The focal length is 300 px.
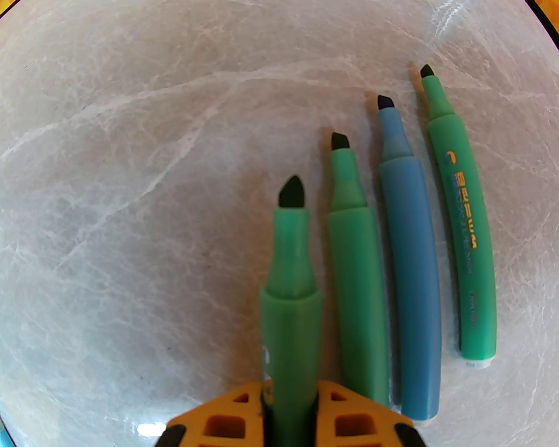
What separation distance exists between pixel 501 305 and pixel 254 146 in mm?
122

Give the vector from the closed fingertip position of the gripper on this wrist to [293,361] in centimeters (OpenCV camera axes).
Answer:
(0.0, -2.0, -2.4)

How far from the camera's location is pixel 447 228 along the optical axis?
0.321ft

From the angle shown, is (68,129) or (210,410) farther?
(68,129)

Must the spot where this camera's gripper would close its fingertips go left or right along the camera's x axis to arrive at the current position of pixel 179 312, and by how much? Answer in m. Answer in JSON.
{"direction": "left", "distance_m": 0.037}

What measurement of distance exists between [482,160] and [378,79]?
57 mm

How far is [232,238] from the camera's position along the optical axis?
0.308 ft

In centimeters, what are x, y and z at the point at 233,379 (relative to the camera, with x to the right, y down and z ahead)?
(-1.7, 4.8, 9.3)

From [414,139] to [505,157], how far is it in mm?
54

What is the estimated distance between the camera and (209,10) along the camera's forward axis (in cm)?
9.6

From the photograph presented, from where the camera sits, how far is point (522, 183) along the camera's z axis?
101 mm

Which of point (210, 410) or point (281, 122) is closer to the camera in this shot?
point (210, 410)

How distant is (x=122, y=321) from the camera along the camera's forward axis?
0.091m

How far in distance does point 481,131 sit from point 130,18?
0.175 meters

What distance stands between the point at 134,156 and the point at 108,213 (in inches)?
0.89

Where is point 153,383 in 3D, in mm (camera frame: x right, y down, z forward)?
(-48, 53, 91)

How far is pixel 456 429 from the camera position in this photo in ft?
0.318

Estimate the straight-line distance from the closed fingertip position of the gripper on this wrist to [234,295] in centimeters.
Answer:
3.6

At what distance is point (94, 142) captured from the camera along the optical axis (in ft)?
0.303

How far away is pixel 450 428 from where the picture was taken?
0.097 metres

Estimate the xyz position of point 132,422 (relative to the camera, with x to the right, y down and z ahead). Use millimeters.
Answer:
(-62, 75, 90)

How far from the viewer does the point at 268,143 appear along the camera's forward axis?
0.095 meters

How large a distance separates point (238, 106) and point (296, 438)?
0.104 m

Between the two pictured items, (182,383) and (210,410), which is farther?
(182,383)

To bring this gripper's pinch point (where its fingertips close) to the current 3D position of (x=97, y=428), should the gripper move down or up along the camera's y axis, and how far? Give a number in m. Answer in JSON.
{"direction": "down", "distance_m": 0.036}
